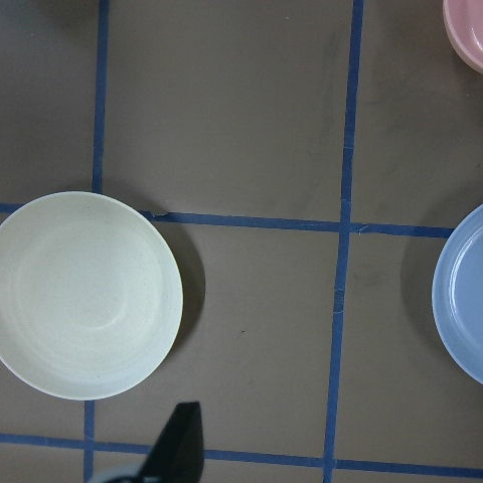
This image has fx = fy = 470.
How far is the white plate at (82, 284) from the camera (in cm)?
45.6
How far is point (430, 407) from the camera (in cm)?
46.9
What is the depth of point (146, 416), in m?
0.48
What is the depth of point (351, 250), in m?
0.46
